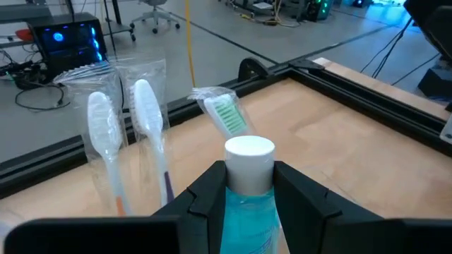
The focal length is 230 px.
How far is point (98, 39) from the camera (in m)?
1.96
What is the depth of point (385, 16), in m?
4.43
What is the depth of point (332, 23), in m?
4.22
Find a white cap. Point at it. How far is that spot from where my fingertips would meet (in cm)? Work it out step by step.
Where the fingertips would meet: at (249, 169), depth ≈ 11.0 cm
White cap: at (250, 149), depth ≈ 10.2 cm
Ahead = object depth - fingertip depth = 10.2 - 11.0 = -0.8 cm
Right of the fingertips ≈ 0.0 cm
Down from the fingertips ≈ -1.0 cm
Straight-line distance = √(ahead² + right² + down²) = √((-0.8)² + 0.0² + (-1.0)²) = 1.3 cm
